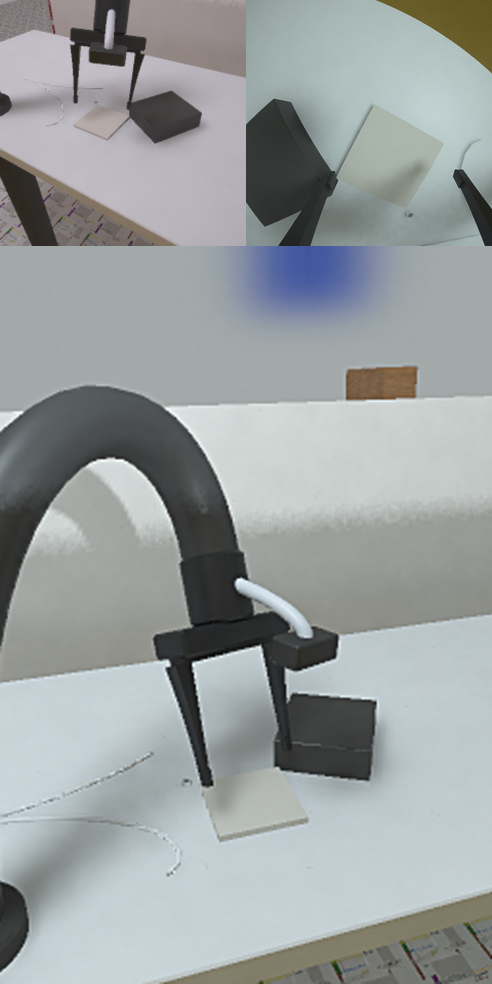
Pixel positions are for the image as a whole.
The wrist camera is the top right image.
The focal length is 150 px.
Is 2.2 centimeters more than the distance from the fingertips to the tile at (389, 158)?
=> No.
